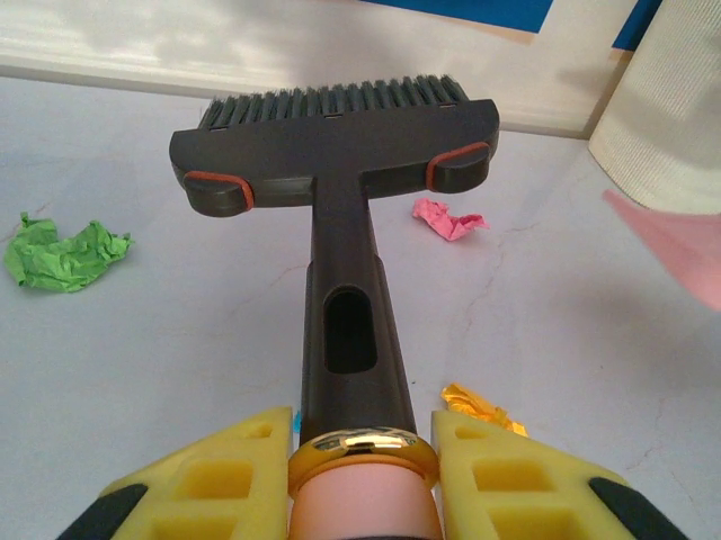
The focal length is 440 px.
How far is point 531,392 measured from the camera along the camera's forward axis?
0.333 metres

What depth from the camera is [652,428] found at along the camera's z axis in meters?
0.332

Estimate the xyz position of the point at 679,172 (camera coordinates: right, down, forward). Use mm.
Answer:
(387, -117, 532)

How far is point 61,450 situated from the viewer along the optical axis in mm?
240

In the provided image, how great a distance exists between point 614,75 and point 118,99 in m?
0.689

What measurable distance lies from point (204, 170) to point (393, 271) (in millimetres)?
240

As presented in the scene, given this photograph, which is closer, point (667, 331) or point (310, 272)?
point (310, 272)

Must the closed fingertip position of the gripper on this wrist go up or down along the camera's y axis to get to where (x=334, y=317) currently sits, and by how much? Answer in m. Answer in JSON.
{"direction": "up", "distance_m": 0.023}

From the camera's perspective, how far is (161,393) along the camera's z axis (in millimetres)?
274

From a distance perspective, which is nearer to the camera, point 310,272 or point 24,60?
point 310,272

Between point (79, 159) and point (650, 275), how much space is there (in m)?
0.592

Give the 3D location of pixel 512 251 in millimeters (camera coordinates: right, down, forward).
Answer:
(154, -18, 452)

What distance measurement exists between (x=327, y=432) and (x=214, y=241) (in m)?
0.320

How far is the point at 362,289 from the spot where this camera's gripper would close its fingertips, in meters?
0.037

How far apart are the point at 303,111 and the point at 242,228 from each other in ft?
0.651

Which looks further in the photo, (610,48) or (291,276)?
(610,48)

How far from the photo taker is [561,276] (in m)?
0.440

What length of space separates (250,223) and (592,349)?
31.9 cm

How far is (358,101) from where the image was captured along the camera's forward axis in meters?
0.218

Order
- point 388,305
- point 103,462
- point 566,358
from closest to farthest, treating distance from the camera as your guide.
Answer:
point 388,305, point 103,462, point 566,358

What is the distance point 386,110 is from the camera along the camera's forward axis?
204 millimetres

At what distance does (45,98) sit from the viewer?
1.549 feet

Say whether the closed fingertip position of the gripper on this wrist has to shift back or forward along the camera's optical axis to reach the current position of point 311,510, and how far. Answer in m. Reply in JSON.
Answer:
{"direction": "back", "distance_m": 0.019}

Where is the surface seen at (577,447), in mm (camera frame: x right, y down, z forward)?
(150, 124, 305)

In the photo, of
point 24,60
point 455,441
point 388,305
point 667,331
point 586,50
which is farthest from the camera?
point 586,50

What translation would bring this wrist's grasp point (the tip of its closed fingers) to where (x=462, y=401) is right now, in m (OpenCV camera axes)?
(0.067, 0.055, 0.206)

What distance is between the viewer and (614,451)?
0.311 m
